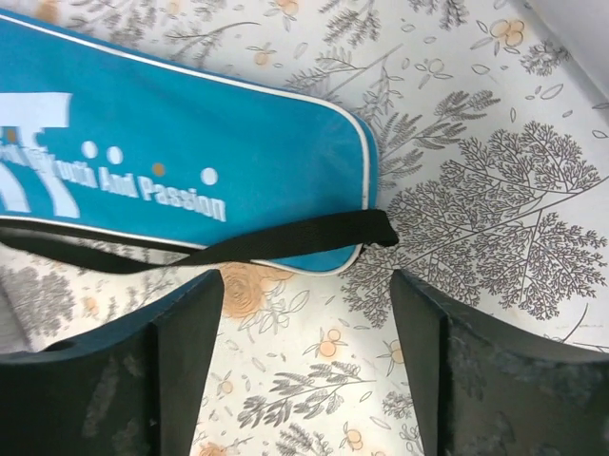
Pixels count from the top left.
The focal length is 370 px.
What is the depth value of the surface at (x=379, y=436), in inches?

9.4 in

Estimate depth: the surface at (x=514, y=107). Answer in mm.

202 mm

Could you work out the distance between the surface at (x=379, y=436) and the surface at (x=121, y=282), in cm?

23.4 cm

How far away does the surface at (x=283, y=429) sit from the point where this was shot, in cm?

26.4 cm

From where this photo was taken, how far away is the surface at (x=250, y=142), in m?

0.215 m

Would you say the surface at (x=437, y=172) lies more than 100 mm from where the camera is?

yes

